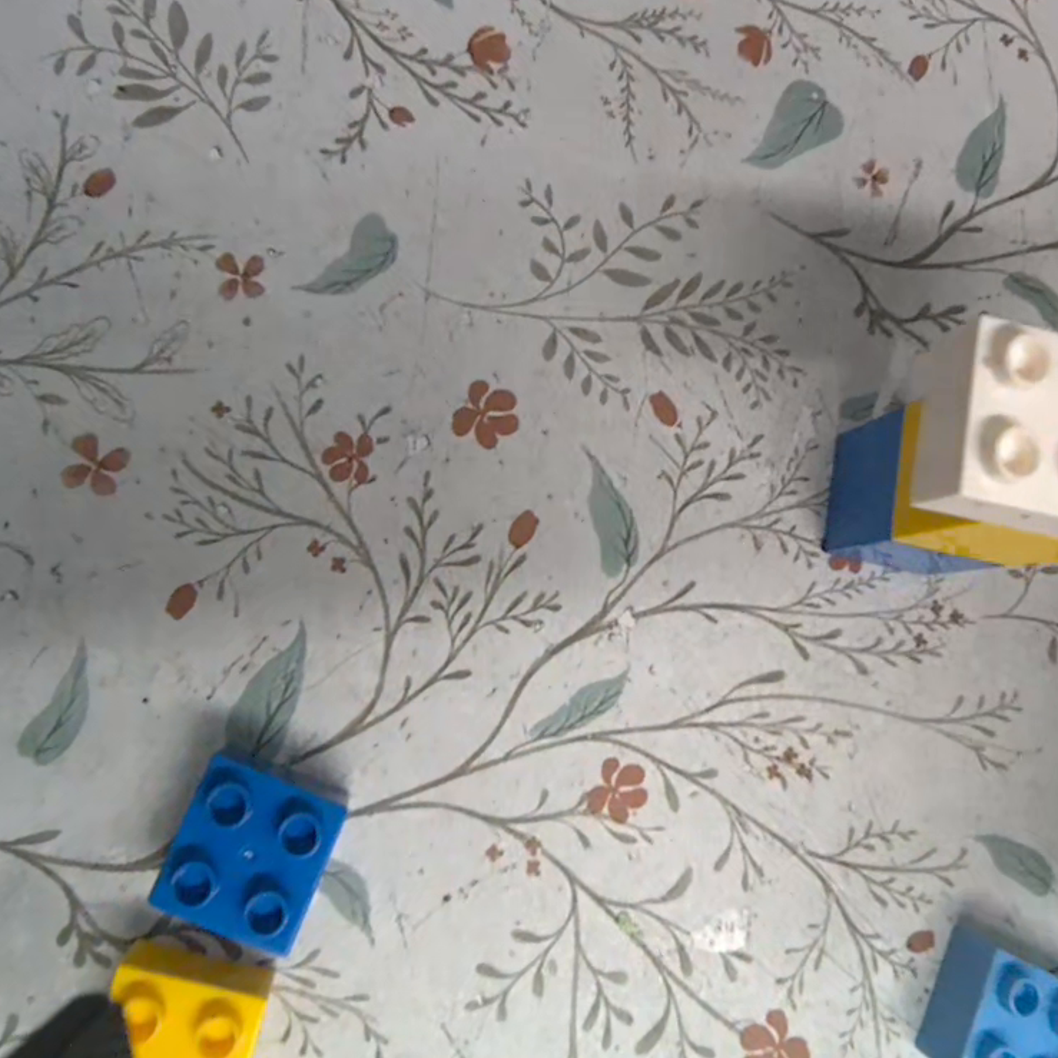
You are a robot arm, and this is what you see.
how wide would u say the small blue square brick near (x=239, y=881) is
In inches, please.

Something like 1.2 inches.

